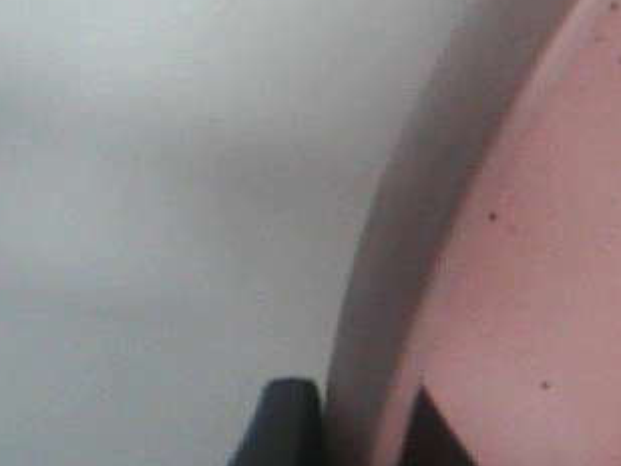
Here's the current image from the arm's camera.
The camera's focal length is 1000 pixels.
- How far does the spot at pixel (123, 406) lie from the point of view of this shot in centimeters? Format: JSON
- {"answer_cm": 20.3}
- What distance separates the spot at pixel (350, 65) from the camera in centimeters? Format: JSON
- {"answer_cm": 19.2}
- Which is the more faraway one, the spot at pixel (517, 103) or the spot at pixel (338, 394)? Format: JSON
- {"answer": "spot at pixel (338, 394)"}
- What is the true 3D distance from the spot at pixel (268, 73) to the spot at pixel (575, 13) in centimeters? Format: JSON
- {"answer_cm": 11.5}
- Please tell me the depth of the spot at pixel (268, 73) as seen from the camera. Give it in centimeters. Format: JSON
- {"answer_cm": 18.7}
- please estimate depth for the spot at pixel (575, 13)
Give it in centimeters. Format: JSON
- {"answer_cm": 7.6}
